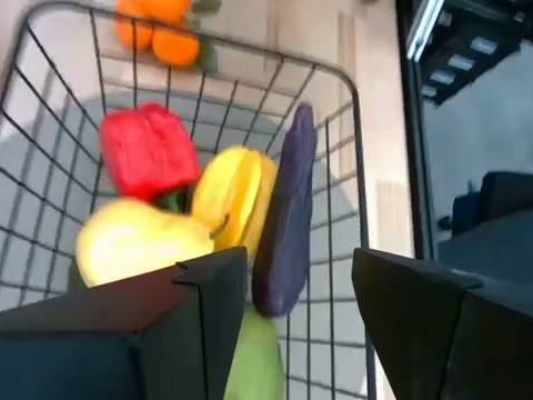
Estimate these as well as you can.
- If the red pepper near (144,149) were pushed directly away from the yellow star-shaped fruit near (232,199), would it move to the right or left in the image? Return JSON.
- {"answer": "left"}
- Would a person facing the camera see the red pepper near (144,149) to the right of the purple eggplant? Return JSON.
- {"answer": "yes"}
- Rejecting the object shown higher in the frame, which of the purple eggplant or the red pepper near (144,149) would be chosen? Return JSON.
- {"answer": "the purple eggplant"}
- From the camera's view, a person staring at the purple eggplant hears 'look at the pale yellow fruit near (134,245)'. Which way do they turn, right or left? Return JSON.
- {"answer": "left"}
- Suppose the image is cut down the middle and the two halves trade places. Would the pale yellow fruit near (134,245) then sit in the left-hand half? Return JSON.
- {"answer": "no"}
